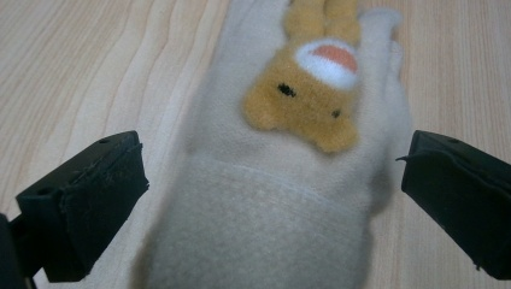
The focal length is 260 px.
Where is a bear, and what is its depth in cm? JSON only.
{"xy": [307, 95], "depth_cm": 8.1}
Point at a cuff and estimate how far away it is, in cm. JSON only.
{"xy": [265, 222], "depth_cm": 7.8}
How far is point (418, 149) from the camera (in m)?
0.081
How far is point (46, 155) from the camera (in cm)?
12.3
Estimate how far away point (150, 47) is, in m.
0.152
